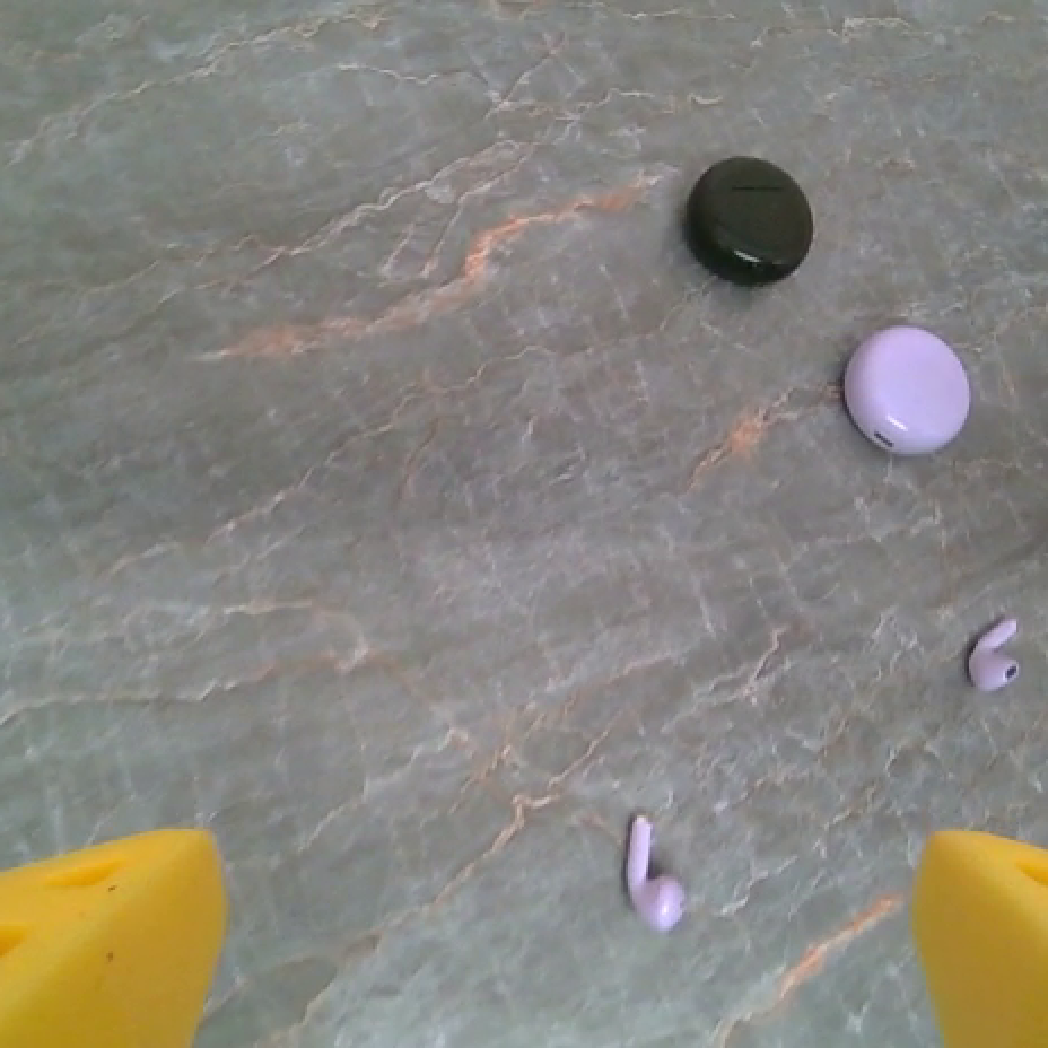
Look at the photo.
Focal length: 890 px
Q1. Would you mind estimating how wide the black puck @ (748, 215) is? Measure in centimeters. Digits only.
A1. 4.8

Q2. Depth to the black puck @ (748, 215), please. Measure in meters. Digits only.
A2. 0.322

